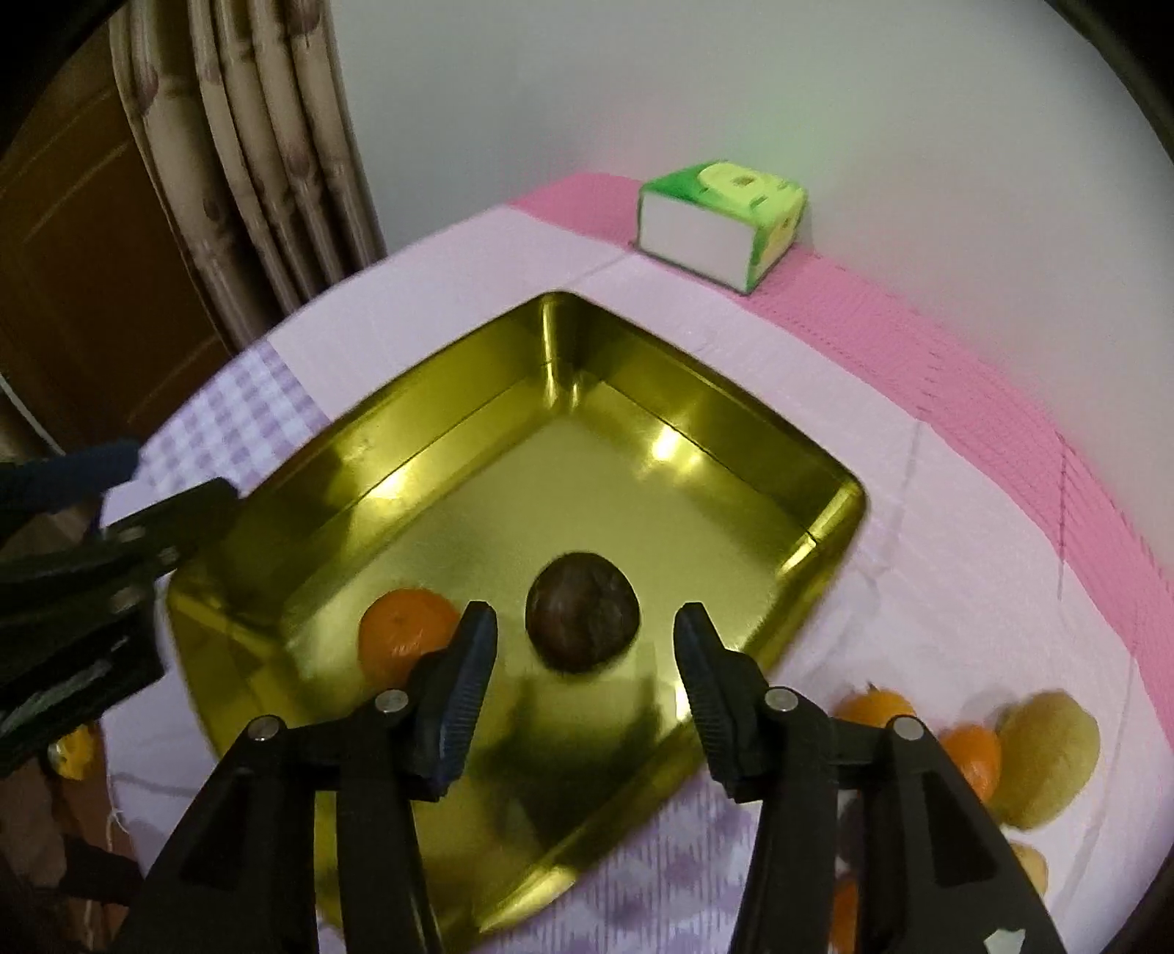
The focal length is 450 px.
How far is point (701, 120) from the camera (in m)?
0.30
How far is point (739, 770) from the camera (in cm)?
6.3
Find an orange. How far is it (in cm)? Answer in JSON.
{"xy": [405, 624], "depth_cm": 13.6}
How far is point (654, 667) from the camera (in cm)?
16.2
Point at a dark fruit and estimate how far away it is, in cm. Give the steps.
Position in the image: (580, 604)
Opposite edges: (554, 560), (606, 662)
Span in pixels = sqrt((606 - 554)^2 + (662 - 560)^2) = 114 px
Physical span ≈ 3.9 cm
Depth = focal length * physical span / span in pixels = 450 * 3.9 / 114 = 15.4 cm
